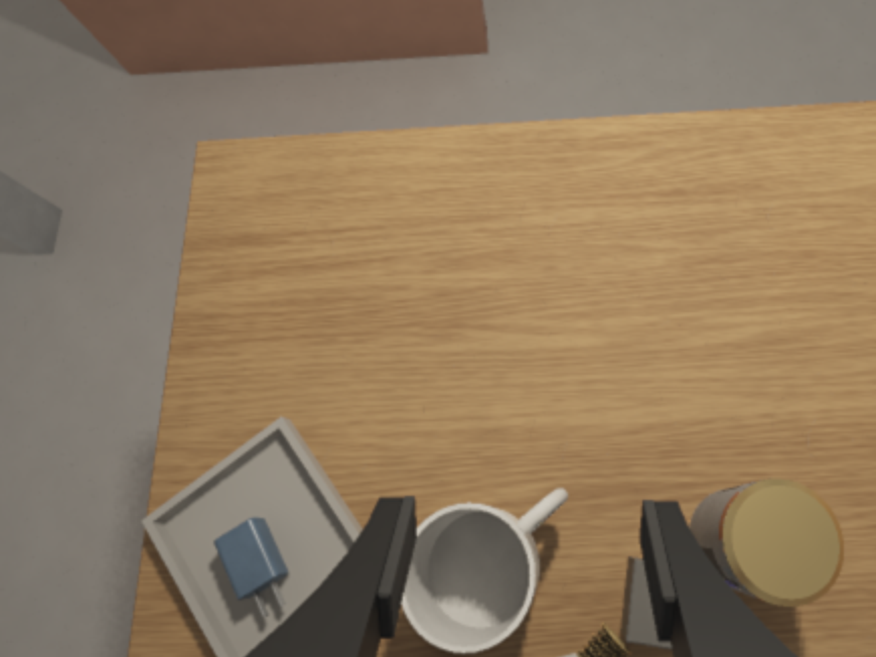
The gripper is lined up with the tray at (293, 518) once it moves 177 mm to the left and 248 mm down.
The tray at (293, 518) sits 505 mm from the camera.
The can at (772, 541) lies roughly 282 mm from the fingertips.
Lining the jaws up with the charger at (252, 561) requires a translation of 193 mm to the left and 252 mm down.
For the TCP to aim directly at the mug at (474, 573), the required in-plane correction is 44 mm to the left and 271 mm down.
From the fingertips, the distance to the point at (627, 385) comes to 393 mm.
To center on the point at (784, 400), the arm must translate right.
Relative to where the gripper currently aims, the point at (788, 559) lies 137 mm to the right and 180 mm down.
